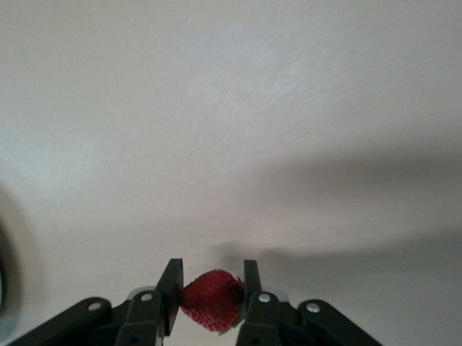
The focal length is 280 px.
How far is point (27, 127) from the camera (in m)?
0.234
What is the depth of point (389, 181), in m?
0.149
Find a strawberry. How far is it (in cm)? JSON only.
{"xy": [212, 300], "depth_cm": 14.1}
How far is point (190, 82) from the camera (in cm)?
17.9
